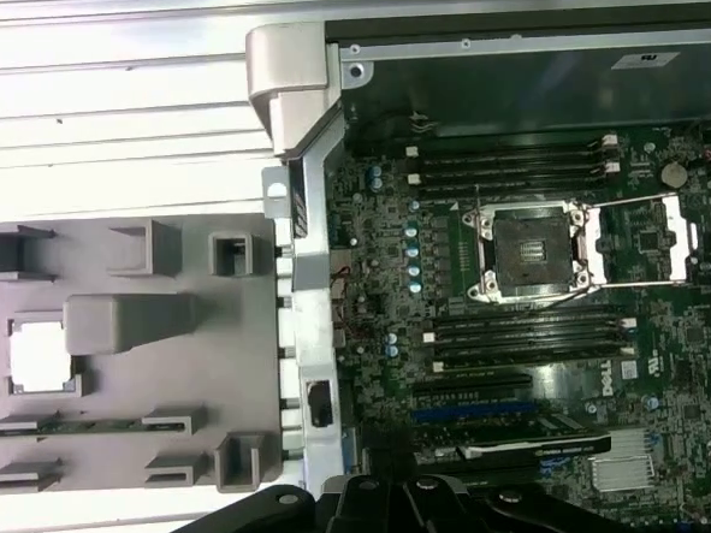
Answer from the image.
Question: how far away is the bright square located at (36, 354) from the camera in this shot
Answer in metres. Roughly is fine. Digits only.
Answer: 0.35

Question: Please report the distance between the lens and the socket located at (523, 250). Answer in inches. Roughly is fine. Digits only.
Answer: 14

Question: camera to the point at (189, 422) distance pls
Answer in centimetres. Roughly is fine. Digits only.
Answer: 34

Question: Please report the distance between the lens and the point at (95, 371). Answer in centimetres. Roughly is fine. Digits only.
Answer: 36

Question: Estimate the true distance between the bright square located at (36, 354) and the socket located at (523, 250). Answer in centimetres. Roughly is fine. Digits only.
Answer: 37

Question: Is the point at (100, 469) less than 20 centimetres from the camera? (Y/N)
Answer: N

